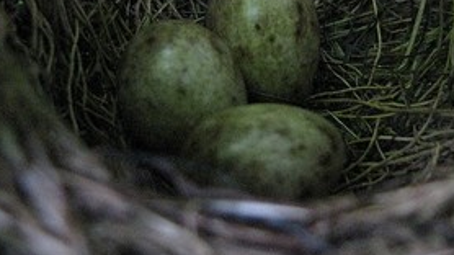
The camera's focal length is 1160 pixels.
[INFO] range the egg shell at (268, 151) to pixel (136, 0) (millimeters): 45
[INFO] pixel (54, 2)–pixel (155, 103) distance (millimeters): 22
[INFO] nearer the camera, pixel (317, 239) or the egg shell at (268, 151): pixel (317, 239)
